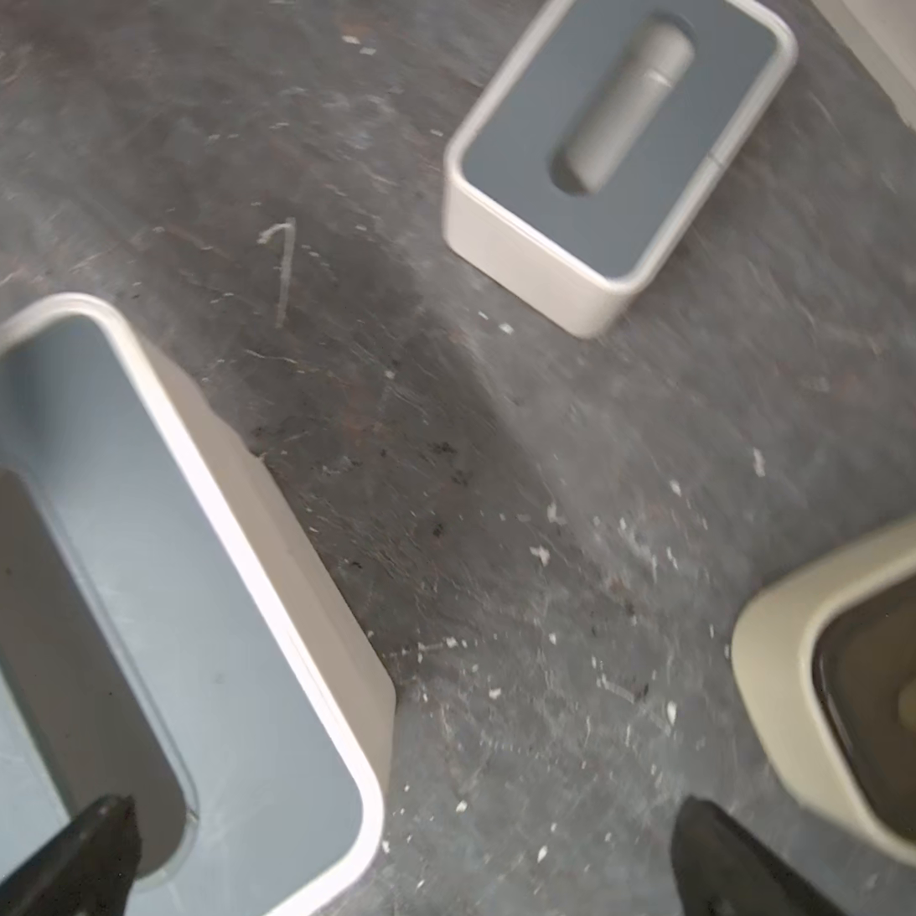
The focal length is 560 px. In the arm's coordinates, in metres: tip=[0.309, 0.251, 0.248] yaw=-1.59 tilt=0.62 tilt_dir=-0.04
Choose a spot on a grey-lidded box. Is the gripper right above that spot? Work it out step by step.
Grey-lidded box: at (597, 141)
Spot straight below the gripper: (412, 666)
Offset right in the image ≈ 0.100 m
Offset up in the image ≈ 0.271 m
Image right, in the arm's axes = (cos(yaw), sin(yaw)) = (cos(-1.59), sin(-1.59)) = (-0.019, -1.000)
Image up, in the arm's axes = (-sin(yaw), cos(yaw)) = (1.000, -0.019)
Move = offset right × image right + offset up × image up = 0.100 × (-0.019, -1.000) + 0.271 × (1.000, -0.019) = (0.269, -0.105) m
Target = tip + move = (0.309, 0.251) + (0.269, -0.105) = (0.578, 0.146) m
Length of the move = √(0.269² + (-0.105)²) = 0.289 m
Lined up (within 0.02 m)? 0.289 ≥ 0.02, so no
